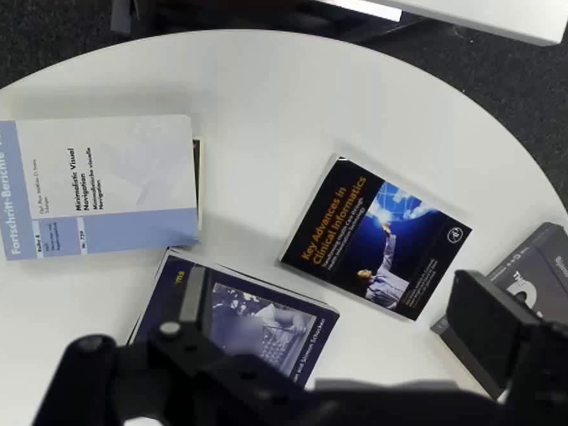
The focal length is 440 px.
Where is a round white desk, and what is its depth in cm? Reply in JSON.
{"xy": [254, 71], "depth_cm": 50.8}
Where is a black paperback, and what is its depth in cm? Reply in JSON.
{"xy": [377, 241], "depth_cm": 58.4}
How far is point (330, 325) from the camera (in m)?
0.552
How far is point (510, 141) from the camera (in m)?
0.591
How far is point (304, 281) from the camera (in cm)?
58.7
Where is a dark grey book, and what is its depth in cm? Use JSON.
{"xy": [561, 275], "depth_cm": 63.8}
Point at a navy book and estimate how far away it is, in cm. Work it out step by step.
Position in the image: (265, 320)
Opposite edges: (152, 293), (318, 356)
Apparent span = √((318 - 152)² + (356 - 293)²) = 178 px
Real span ≈ 22.6 cm
Depth = focal length × real span / apparent span = 440 × 22.6 / 178 = 55.9 cm
